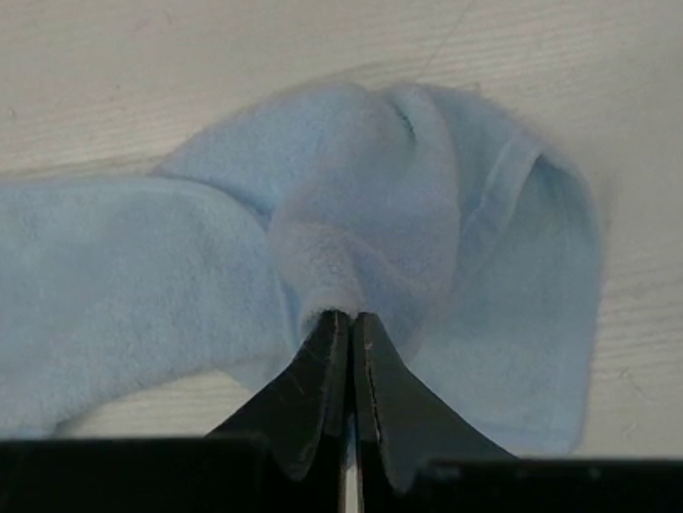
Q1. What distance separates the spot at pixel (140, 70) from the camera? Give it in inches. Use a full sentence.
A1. From the lens, the spot at pixel (140, 70) is about 11.5 in away.

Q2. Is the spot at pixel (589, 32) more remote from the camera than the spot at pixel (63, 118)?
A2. nope

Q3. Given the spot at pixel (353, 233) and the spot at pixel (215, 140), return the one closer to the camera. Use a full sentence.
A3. Depth-wise, of the spot at pixel (353, 233) and the spot at pixel (215, 140), the nearer is the spot at pixel (353, 233).

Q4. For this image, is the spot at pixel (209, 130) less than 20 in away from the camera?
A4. yep

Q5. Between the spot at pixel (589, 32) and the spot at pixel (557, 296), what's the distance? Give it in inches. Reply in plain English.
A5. Straight-line distance, the spot at pixel (589, 32) to the spot at pixel (557, 296): 4.1 in.

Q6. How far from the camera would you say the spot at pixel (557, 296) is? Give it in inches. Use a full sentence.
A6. The range from the camera to the spot at pixel (557, 296) is 10.7 in.

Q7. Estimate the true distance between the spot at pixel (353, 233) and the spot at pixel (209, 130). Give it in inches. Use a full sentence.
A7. A string stretched from the spot at pixel (353, 233) to the spot at pixel (209, 130) would measure 3.4 in.

